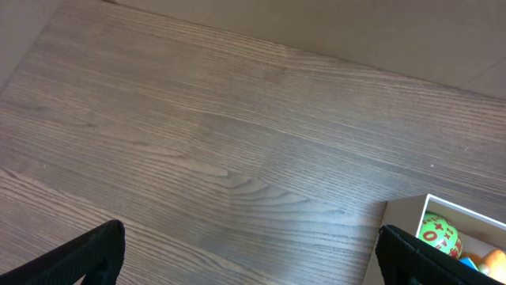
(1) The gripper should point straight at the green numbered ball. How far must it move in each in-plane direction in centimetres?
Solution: right: 22.3cm, down: 16.2cm
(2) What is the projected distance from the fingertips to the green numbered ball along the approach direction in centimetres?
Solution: ~15.7cm
